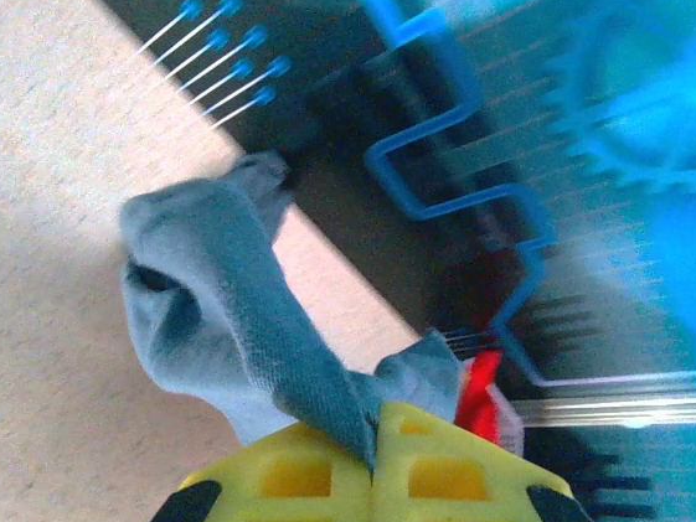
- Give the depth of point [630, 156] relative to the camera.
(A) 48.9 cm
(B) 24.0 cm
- A
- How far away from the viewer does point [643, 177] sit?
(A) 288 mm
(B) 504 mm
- B
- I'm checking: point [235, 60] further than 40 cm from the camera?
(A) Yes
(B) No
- A
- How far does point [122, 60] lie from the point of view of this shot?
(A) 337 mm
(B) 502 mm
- B
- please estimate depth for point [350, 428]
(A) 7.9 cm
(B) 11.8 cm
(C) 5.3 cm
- A
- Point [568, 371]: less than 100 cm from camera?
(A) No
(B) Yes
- B
